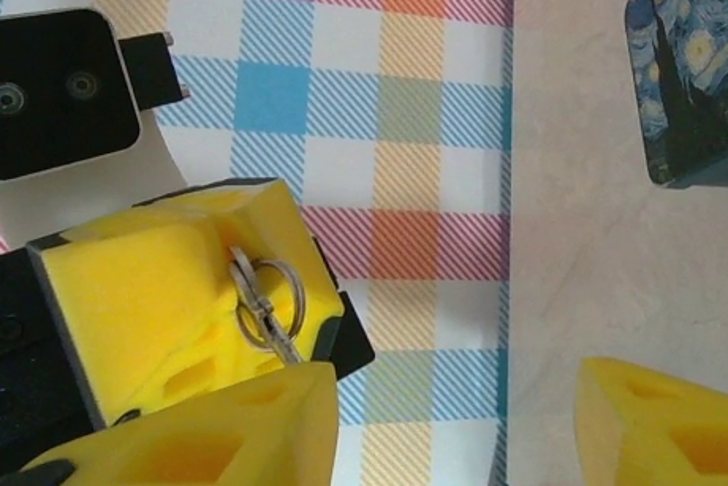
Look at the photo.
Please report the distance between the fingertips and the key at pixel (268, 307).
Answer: 0.037 m
